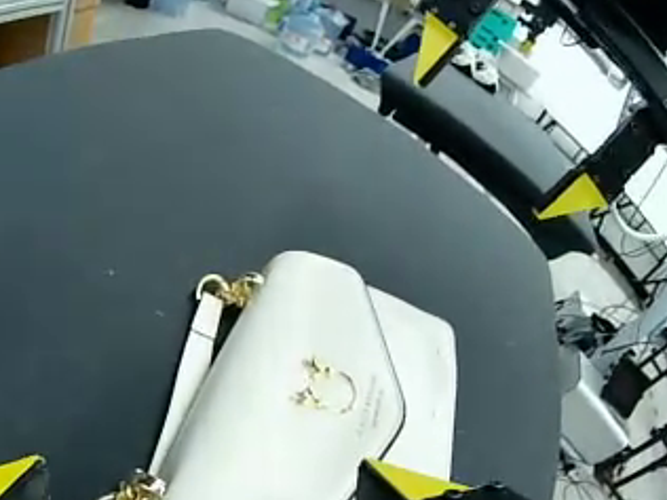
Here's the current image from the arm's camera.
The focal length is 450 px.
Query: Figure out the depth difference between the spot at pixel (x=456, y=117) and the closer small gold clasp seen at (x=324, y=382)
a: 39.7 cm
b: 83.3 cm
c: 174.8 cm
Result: b
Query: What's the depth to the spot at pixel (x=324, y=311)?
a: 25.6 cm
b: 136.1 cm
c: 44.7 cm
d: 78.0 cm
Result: a
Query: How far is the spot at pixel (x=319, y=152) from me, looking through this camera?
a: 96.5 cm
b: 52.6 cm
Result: b
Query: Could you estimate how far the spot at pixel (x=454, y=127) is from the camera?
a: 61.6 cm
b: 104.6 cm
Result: b
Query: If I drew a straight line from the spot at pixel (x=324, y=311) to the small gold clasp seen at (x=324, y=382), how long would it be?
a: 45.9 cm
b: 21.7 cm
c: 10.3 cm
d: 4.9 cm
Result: d
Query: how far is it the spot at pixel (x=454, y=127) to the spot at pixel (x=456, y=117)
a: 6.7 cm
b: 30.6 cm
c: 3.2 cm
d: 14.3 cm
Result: c
